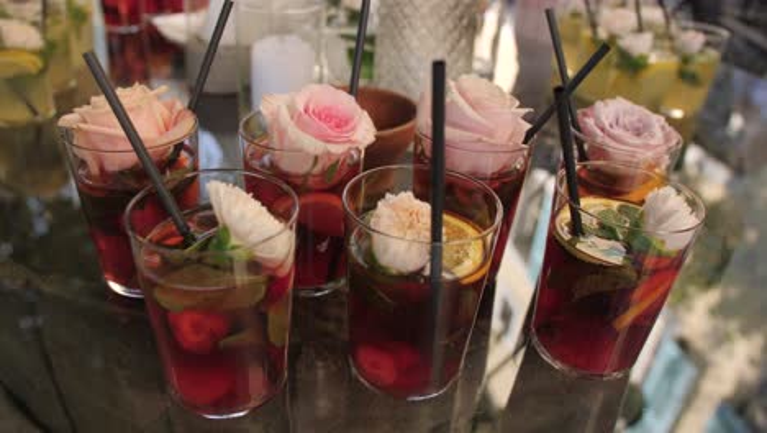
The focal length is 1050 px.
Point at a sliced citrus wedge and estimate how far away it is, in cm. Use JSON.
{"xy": [464, 251], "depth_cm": 52.3}
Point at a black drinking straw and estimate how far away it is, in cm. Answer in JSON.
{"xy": [436, 212], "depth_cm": 49.9}
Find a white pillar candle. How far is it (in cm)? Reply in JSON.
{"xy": [281, 66], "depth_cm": 78.6}
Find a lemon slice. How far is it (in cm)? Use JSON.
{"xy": [590, 241], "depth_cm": 54.8}
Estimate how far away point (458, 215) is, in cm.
56.6
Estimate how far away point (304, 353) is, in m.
0.582
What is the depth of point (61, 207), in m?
0.684
